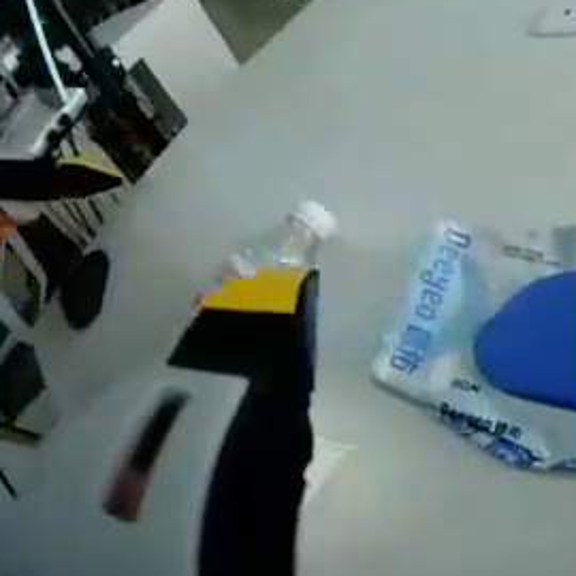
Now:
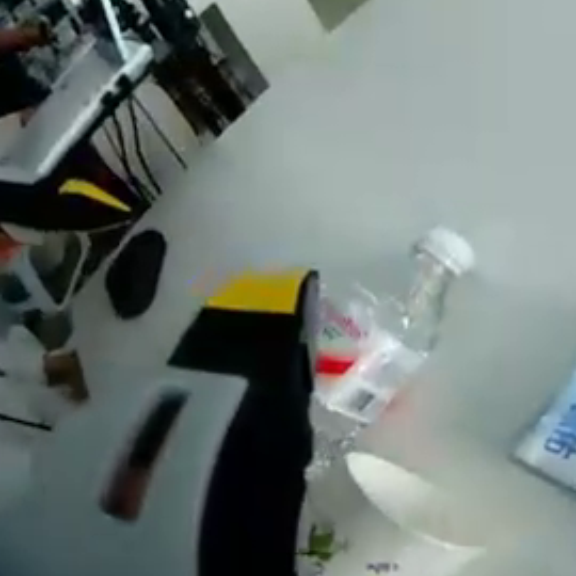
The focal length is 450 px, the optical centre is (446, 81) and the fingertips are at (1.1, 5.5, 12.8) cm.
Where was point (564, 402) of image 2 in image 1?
[400, 321]
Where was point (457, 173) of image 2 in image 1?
[332, 166]
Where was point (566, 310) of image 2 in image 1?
[411, 257]
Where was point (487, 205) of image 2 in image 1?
[355, 186]
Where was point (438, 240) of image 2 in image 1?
[306, 209]
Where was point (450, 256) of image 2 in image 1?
[315, 221]
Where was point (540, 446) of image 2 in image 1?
[387, 364]
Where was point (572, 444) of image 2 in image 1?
[415, 362]
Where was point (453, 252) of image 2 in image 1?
[318, 219]
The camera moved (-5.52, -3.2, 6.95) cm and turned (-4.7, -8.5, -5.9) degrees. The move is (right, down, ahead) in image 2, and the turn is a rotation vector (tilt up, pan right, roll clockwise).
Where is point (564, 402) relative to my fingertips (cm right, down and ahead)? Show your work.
In image 1: (400, 321)
Lens distortion: too large to triangulate
Estimated depth ≈ 15.5 cm
Right of the camera ≈ 5.2 cm
Down from the camera ≈ 14.1 cm
From the fingertips = (right, down, depth) - fingertips = (5.2, 14.1, 15.5) - (1.1, 5.5, 12.8) = (4.1, 8.6, 2.7) cm
Between the fingers? no
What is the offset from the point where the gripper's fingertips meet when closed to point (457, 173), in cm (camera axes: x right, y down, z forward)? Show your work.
In image 1: (332, 166)
Lens distortion: too large to triangulate
Estimated depth ≈ 32.3 cm
Right of the camera ≈ 0.8 cm
Down from the camera ≈ 6.8 cm
From the fingertips = (right, down, depth) - fingertips = (0.8, 6.8, 32.3) - (1.1, 5.5, 12.8) = (-0.3, 1.3, 19.5) cm
Between the fingers? no
